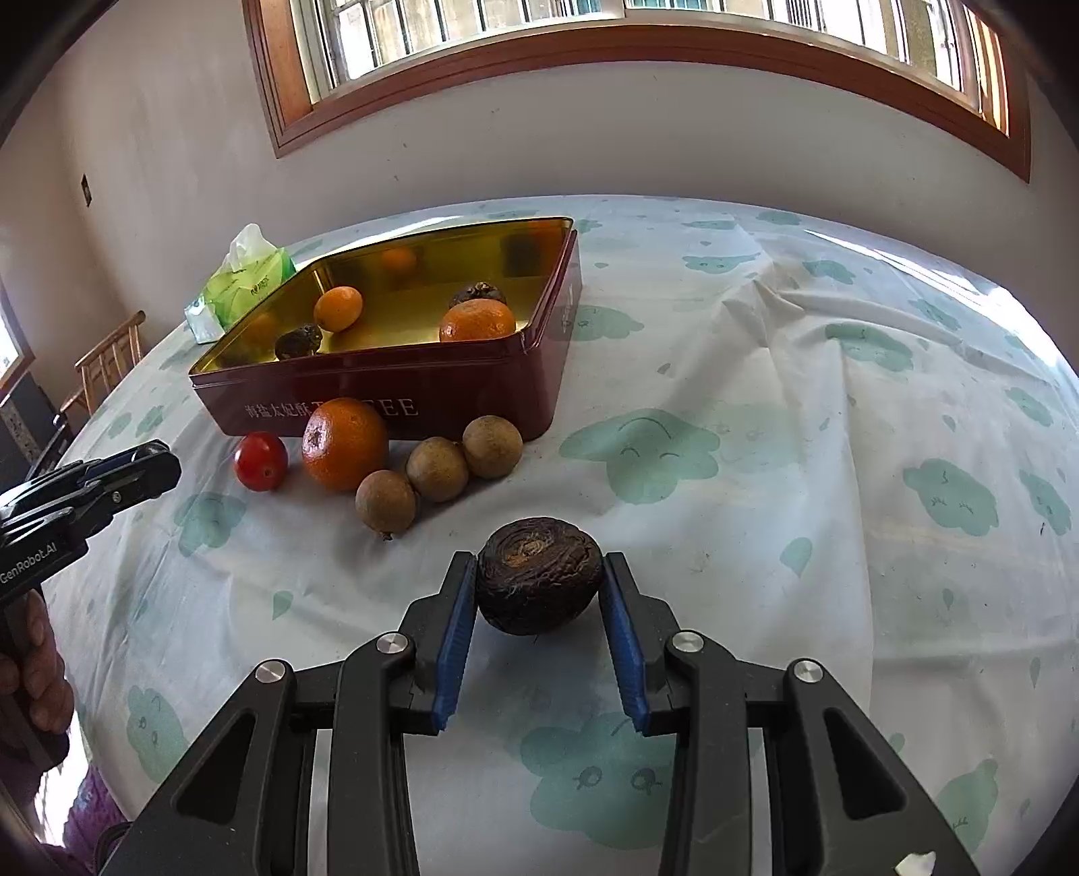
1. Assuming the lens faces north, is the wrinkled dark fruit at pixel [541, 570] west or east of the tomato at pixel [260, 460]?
East
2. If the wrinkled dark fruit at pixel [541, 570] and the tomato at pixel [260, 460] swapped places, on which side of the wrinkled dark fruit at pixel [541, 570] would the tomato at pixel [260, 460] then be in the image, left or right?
Right
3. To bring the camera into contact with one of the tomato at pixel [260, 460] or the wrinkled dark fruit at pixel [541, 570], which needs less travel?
The wrinkled dark fruit
